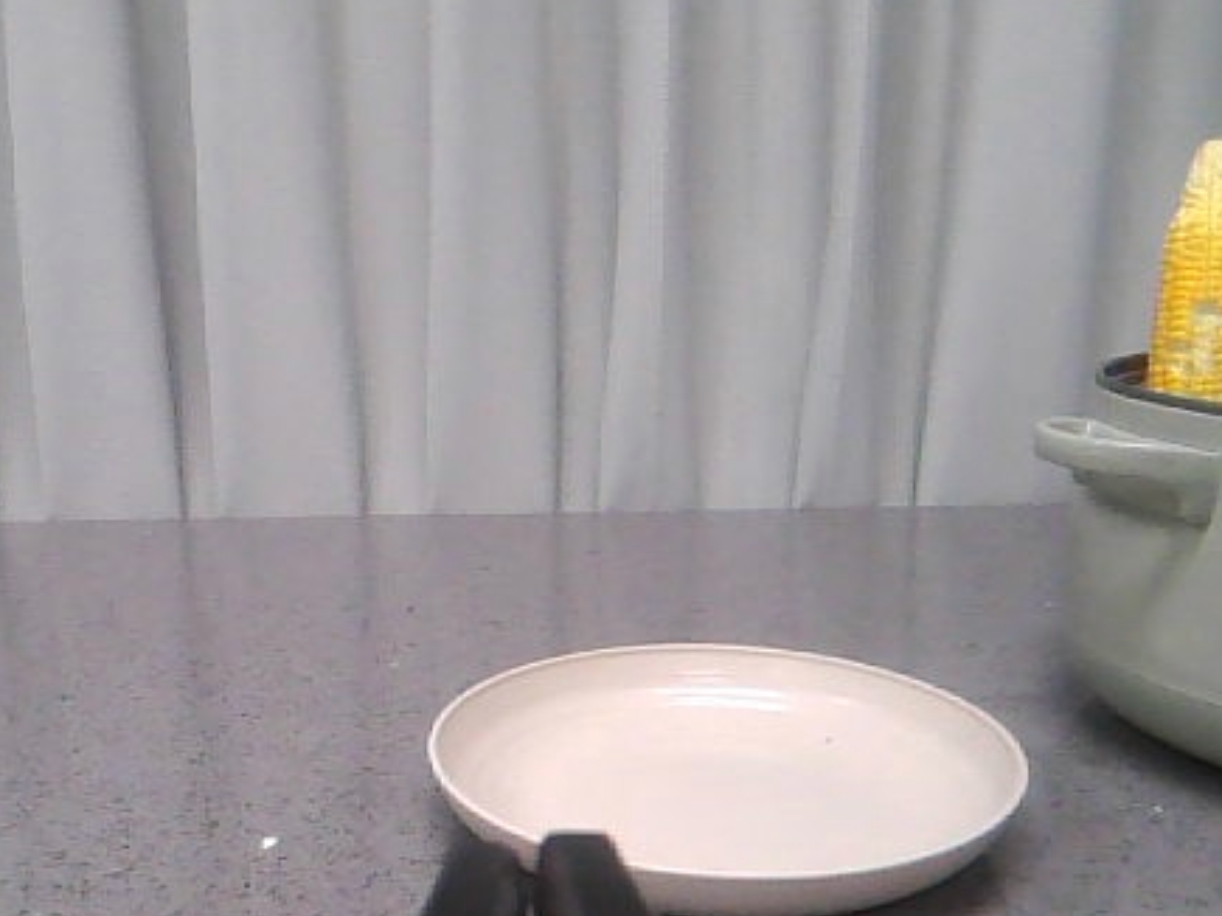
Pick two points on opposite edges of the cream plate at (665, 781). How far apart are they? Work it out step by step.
True size ≈ 18.8 cm
Edges: (439, 781), (1026, 781)
Apparent size = 1026 - 439 = 587 px
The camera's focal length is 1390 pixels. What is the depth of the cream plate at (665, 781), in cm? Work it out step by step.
Distance = focal length · true size / apparent size = 1390 · 18.8 / 587 = 44.5 cm
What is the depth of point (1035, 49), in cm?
86.2
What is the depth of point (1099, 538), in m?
0.514
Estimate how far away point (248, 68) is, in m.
0.844
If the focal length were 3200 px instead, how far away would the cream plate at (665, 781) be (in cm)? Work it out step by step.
Distance = focal length · true size / apparent size = 3200 · 18.8 / 587 = 102.5 cm
